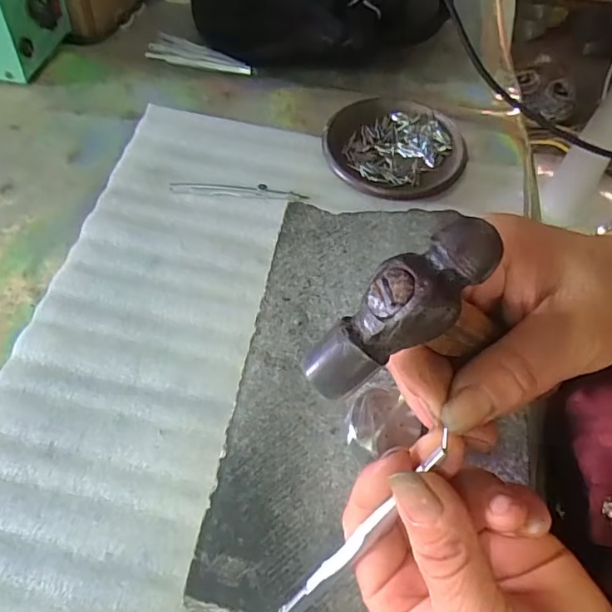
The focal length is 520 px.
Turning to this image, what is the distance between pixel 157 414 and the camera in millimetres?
316

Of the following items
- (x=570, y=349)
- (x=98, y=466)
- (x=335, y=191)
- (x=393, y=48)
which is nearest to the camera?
(x=570, y=349)

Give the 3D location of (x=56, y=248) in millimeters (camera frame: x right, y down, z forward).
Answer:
(-184, -42, 380)

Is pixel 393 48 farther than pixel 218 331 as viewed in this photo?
Yes

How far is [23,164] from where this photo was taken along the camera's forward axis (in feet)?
1.402

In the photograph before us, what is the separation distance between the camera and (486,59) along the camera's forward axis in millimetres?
530

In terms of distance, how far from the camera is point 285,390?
0.882 ft

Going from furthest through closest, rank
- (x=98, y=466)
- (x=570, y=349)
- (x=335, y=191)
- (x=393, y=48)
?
1. (x=393, y=48)
2. (x=335, y=191)
3. (x=98, y=466)
4. (x=570, y=349)

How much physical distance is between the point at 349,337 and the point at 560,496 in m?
0.240

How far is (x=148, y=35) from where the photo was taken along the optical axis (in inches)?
21.02

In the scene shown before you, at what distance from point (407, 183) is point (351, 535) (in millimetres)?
293

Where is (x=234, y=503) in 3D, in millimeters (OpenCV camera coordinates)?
(-33, 92, 240)

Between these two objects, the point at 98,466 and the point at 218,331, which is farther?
the point at 218,331

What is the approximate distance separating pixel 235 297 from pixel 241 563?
0.591ft

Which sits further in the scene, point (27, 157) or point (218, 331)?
point (27, 157)

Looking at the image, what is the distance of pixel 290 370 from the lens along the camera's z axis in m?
0.275

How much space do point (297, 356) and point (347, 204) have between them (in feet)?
0.562

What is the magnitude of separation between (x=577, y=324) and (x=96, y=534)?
26.0 centimetres

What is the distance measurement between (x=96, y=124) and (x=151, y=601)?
0.373 m

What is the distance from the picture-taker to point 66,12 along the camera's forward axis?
49.7cm

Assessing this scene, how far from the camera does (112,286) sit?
0.363 m

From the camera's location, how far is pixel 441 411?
0.166 meters

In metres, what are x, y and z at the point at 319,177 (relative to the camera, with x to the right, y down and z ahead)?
(0.011, -0.104, 0.416)
